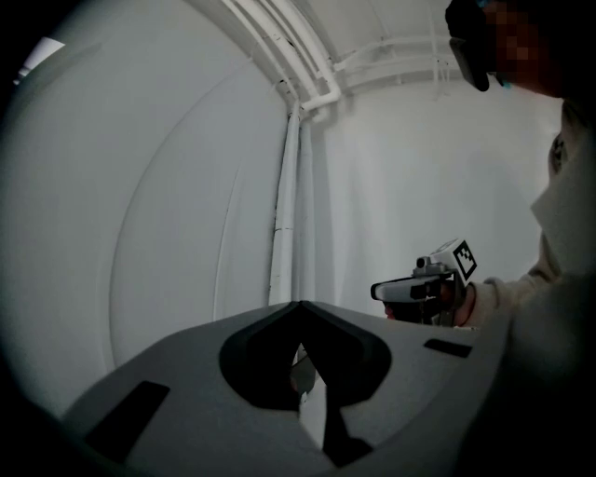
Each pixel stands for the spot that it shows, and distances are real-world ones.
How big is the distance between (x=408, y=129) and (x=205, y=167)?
1.56 metres

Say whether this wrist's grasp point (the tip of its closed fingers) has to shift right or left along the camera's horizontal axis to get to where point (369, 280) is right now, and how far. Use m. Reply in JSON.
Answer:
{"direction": "right", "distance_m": 0.416}

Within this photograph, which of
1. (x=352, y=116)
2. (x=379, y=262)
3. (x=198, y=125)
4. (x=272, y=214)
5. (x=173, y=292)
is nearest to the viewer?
(x=173, y=292)

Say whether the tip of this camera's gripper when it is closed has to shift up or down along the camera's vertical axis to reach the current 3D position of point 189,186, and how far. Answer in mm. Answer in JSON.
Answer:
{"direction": "up", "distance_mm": 195}

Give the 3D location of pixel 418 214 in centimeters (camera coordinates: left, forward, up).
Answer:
(-76.3, 73.4, 14.3)

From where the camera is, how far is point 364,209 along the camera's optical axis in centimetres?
91.2

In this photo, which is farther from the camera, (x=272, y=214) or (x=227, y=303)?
(x=272, y=214)

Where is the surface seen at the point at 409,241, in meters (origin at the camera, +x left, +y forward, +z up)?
(-0.668, 0.727, -0.028)

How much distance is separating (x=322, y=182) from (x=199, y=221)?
39.69 inches

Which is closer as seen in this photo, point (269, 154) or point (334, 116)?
point (269, 154)

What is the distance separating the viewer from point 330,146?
3.975 ft

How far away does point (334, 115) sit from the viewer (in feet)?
4.38

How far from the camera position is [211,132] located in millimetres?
381

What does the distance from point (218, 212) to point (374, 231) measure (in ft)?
2.83

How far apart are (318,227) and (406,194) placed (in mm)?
664

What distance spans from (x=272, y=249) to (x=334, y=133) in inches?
54.36

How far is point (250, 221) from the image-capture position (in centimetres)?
51.9

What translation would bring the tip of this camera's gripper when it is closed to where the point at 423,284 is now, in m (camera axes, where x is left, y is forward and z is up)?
(-0.162, 0.040, -0.012)

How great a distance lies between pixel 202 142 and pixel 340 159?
3.546 ft

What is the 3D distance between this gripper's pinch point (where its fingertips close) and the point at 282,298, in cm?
43.0

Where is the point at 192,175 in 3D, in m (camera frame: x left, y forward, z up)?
(0.309, 0.331, 0.178)

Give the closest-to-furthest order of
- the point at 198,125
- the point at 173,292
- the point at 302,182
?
1. the point at 173,292
2. the point at 198,125
3. the point at 302,182

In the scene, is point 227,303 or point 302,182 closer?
point 227,303

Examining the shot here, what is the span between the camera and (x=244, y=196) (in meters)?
0.51

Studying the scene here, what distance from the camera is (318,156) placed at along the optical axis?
4.064ft

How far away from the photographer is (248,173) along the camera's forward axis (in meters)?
0.53

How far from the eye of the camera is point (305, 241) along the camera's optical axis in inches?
29.95
